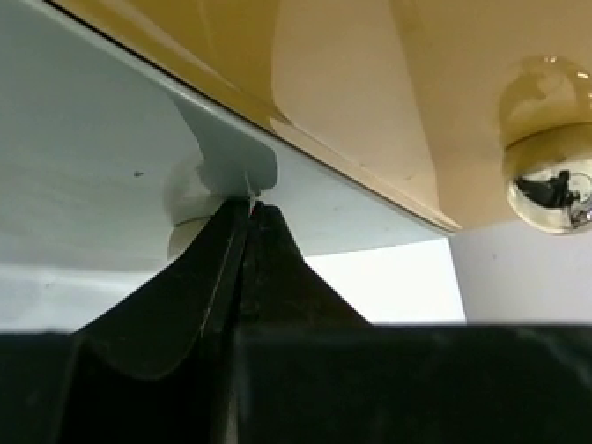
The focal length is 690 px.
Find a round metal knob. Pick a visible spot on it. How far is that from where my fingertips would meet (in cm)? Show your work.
Where the fingertips would meet: at (244, 220), depth ≈ 14.9 cm
Round metal knob: at (564, 173), depth ≈ 13.1 cm
Ahead = object depth - fingertip depth = 13.1 - 14.9 = -1.8 cm
Right of the fingertips ≈ 6.2 cm
Down from the fingertips ≈ -1.1 cm
Straight-line distance = sqrt(ahead^2 + right^2 + down^2) = sqrt((-1.8)^2 + 6.2^2 + (-1.1)^2) = 6.5 cm
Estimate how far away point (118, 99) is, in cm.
9.9
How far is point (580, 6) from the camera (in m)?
0.10
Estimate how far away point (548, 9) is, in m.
0.09
